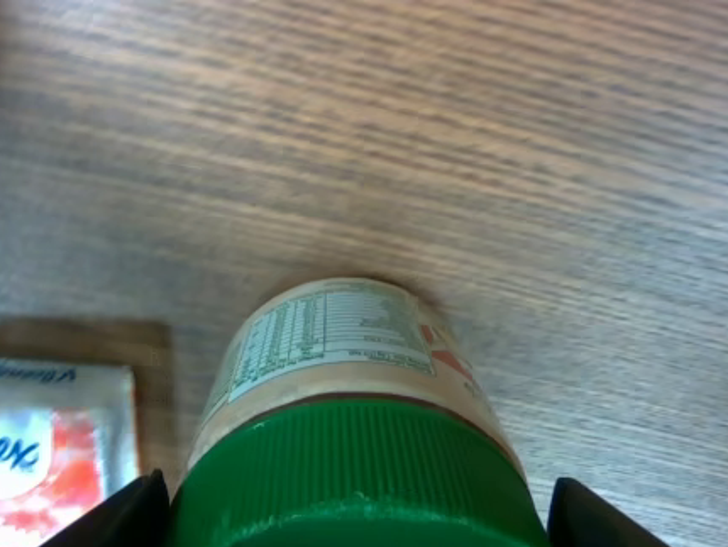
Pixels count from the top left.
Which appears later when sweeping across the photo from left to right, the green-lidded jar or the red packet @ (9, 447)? the green-lidded jar
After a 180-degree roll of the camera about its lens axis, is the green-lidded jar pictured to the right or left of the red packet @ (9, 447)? left
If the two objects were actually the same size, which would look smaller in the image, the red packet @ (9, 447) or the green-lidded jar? the red packet
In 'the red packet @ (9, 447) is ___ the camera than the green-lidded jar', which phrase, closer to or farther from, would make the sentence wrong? closer to
